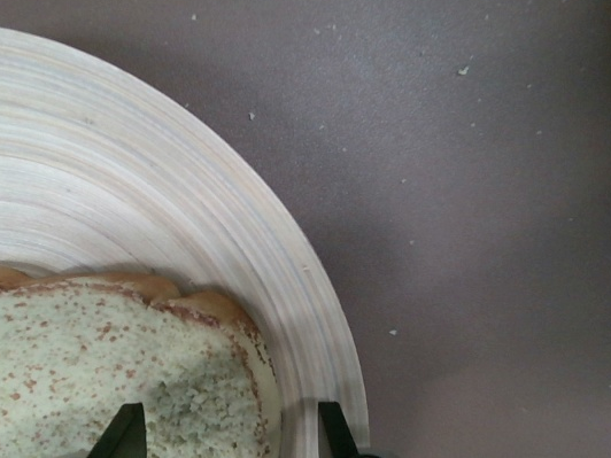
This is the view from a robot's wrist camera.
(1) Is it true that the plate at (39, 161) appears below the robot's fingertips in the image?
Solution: No.
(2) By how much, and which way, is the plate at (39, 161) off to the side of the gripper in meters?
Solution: 0.068 m to the left.
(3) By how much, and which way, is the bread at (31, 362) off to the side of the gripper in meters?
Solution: 0.072 m to the left.
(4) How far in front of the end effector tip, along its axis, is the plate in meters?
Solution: Roughly 0.005 m.
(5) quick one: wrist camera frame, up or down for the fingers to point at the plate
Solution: Up.
